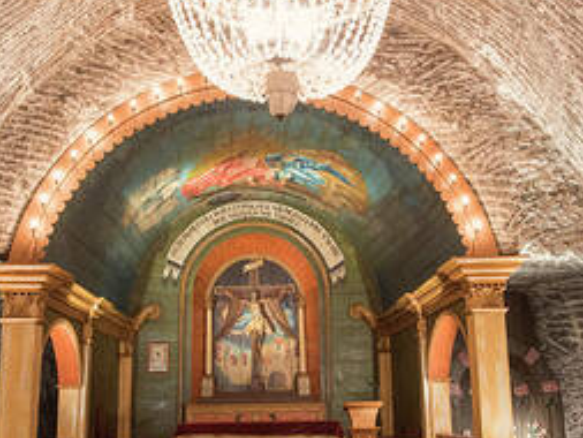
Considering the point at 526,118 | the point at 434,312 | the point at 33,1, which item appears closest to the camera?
the point at 33,1

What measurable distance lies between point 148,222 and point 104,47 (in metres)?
4.91

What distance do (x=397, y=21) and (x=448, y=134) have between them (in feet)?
5.35

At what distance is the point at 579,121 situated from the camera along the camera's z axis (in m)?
9.00

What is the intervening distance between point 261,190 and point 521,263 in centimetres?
726

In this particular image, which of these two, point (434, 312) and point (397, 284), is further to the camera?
point (397, 284)

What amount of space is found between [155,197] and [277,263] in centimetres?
422

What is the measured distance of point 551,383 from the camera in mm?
11995

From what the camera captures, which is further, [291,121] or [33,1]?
[291,121]

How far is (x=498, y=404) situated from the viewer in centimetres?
944

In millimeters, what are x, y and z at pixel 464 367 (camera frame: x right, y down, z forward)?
(3221, 2772, 14131)

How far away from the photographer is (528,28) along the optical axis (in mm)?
8634

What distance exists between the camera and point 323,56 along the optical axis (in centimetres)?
558

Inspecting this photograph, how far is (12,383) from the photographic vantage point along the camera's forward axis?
9314 millimetres

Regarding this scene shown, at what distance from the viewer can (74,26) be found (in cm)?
932

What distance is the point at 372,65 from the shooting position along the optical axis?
10.3 m

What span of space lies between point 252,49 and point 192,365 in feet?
38.2

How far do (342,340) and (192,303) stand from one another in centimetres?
332

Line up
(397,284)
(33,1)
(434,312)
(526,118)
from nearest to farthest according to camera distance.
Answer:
(33,1)
(526,118)
(434,312)
(397,284)

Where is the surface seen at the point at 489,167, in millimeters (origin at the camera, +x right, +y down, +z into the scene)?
(2605, -674, 10044)

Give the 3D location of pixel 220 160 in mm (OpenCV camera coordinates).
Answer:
(-1227, -1006, 13250)

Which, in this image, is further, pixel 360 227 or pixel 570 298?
pixel 360 227

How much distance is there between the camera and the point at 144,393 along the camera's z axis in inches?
622
